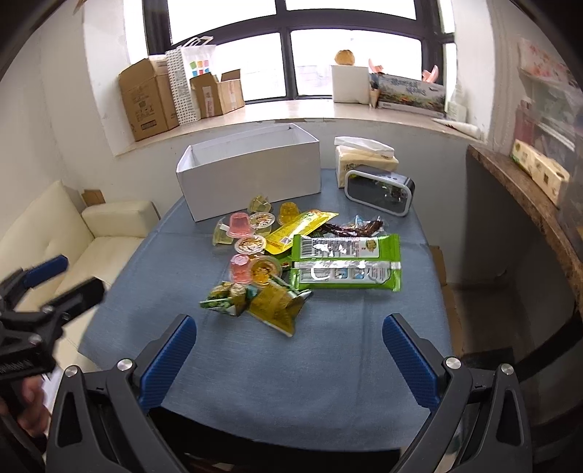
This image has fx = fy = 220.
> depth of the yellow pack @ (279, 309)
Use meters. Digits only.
0.258
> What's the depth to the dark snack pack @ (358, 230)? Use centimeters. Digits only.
34.0
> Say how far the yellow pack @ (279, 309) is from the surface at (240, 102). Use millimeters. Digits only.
1043
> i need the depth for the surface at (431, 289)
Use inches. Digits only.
10.7
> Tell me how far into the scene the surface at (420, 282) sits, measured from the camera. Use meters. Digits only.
0.284
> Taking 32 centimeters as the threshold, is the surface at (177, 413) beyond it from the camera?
Nope.
